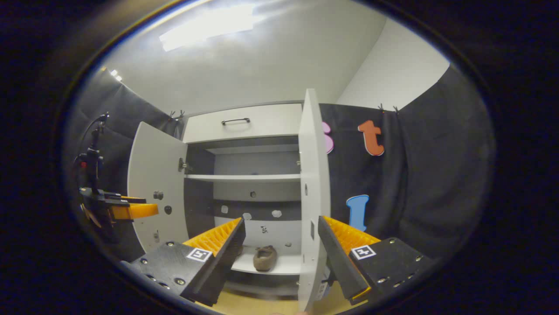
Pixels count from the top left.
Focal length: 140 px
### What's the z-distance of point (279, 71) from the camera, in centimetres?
142

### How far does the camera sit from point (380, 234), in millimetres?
576

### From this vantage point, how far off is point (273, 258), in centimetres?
45

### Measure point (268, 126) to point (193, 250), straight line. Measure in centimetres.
45

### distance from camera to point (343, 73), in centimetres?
134

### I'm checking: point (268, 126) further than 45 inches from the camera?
Nope

